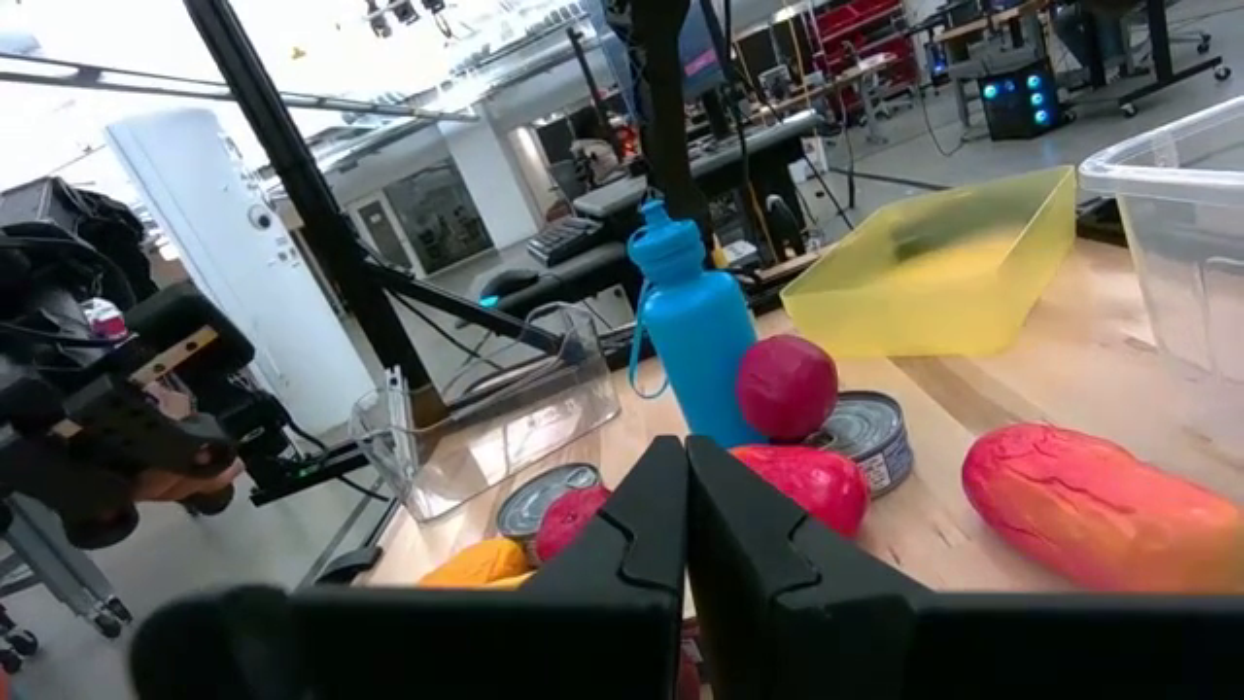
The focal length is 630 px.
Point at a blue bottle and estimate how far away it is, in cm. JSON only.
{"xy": [692, 317], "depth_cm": 43.0}
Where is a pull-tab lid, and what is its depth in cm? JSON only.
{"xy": [667, 245], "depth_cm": 43.0}
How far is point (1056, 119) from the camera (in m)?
4.455
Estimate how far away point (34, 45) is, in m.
3.463
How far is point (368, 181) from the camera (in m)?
5.203
